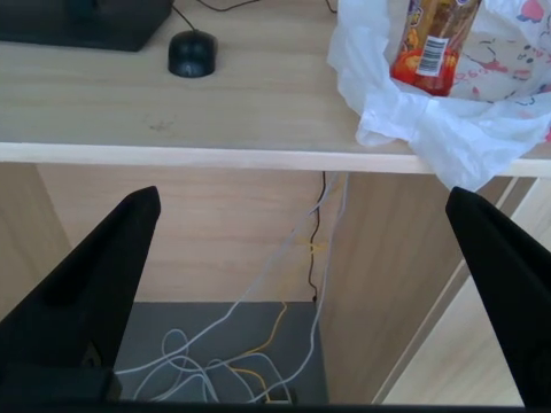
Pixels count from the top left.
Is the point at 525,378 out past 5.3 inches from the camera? Nope
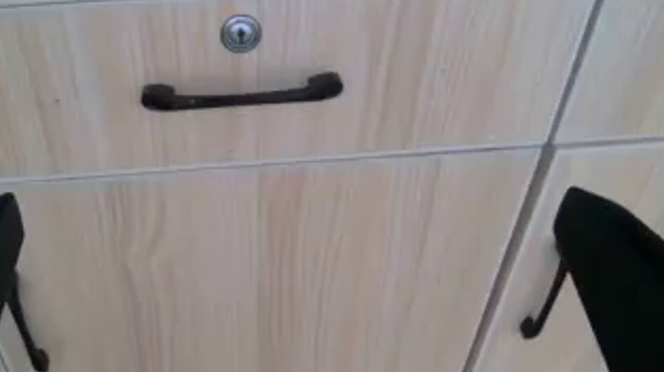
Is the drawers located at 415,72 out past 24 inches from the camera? Nope
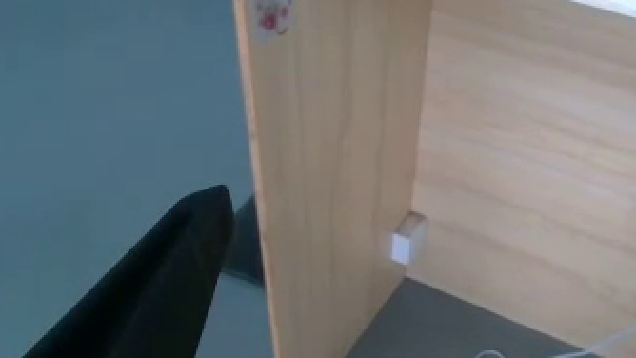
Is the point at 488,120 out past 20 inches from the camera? Yep
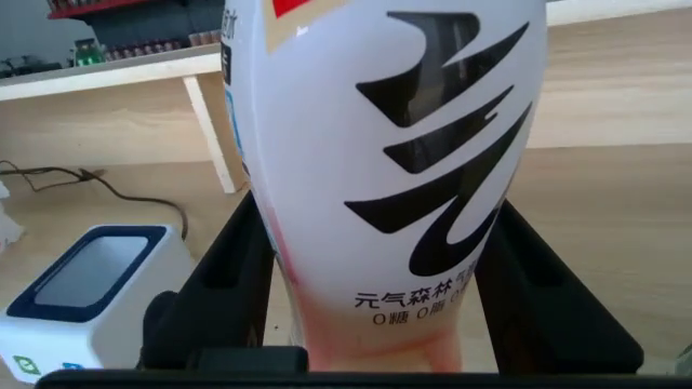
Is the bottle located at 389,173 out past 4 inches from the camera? Nope
